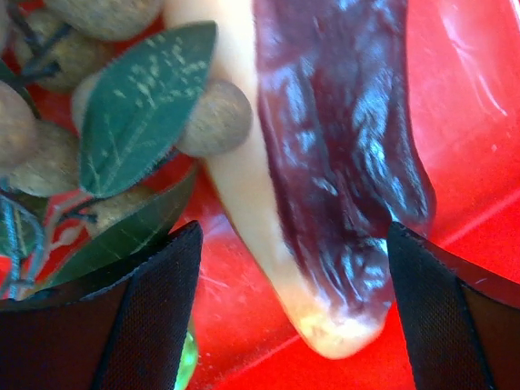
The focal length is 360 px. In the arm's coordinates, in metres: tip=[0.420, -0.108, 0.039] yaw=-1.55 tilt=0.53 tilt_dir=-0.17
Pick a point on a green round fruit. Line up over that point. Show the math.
Green round fruit: pixel (105, 14)
Where the gripper would land: (291, 250)
Gap right in the picture ≈ -0.050 m
Gap up in the picture ≈ 0.084 m
Picture right, in the arm's axes = (cos(yaw), sin(yaw)) = (cos(-1.55), sin(-1.55)) = (0.021, -1.000)
Picture up, in the arm's axes = (-sin(yaw), cos(yaw)) = (1.000, 0.021)
Move = gap right × picture right + gap up × picture up = -0.050 × (0.021, -1.000) + 0.084 × (1.000, 0.021) = (0.083, 0.052) m
Goal = tip + move = (0.420, -0.108) + (0.083, 0.052) = (0.503, -0.056) m
Distance to move = √(0.083² + 0.052²) = 0.098 m
Lined up to begin with (within 0.02 m)? 0.098 ≥ 0.02, so no
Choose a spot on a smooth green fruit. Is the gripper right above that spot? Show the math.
Smooth green fruit: pixel (48, 175)
Where the gripper would land: (291, 250)
Gap right in the picture ≈ -0.070 m
Gap up in the picture ≈ 0.043 m
Picture right, in the arm's axes = (cos(yaw), sin(yaw)) = (cos(-1.55), sin(-1.55)) = (0.021, -1.000)
Picture up, in the arm's axes = (-sin(yaw), cos(yaw)) = (1.000, 0.021)
Move = gap right × picture right + gap up × picture up = -0.070 × (0.021, -1.000) + 0.043 × (1.000, 0.021) = (0.042, 0.071) m
Goal = tip + move = (0.420, -0.108) + (0.042, 0.071) = (0.462, -0.037) m
Distance to move = √(0.042² + 0.071²) = 0.082 m
Lined up (within 0.02 m)? 0.082 ≥ 0.02, so no
